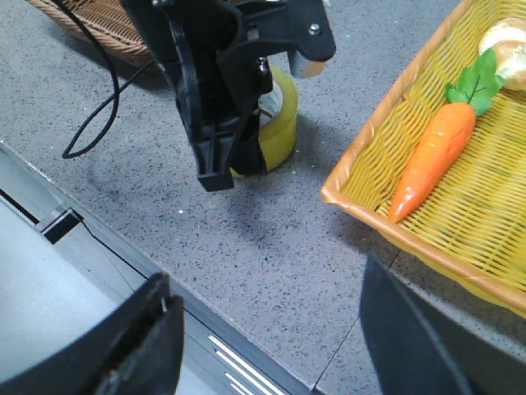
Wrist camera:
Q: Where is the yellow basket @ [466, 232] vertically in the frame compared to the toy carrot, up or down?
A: down
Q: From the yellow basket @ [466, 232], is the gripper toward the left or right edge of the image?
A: left
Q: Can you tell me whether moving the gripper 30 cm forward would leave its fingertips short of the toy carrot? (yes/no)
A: no
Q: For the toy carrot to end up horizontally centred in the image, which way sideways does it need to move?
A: left
